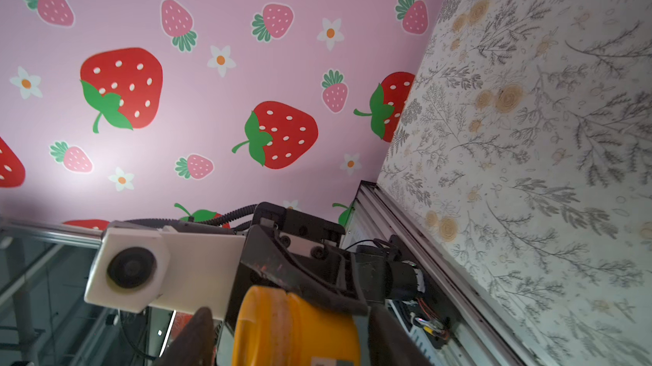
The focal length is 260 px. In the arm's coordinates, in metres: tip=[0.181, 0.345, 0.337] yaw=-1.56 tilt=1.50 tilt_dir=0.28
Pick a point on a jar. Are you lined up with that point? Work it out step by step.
Jar: at (296, 348)
Going straight down, the gripper lands at: (290, 323)
Error right in the image: about 0.015 m
Error up in the image: about -0.012 m
Image right, in the arm's axes = (cos(yaw), sin(yaw)) = (cos(-1.56), sin(-1.56)) = (0.011, -1.000)
Image up, in the arm's axes = (-sin(yaw), cos(yaw)) = (1.000, 0.011)
Move = error right * image right + error up * image up = 0.015 * (0.011, -1.000) + (-0.012) * (1.000, 0.011) = (-0.012, -0.015) m
Goal = tip + move = (0.181, 0.345) + (-0.012, -0.015) = (0.169, 0.330) m
Length of the move = sqrt((-0.012)^2 + (-0.015)^2) = 0.019 m
Lined up (within 0.02 m)? 0.019 < 0.02, so yes
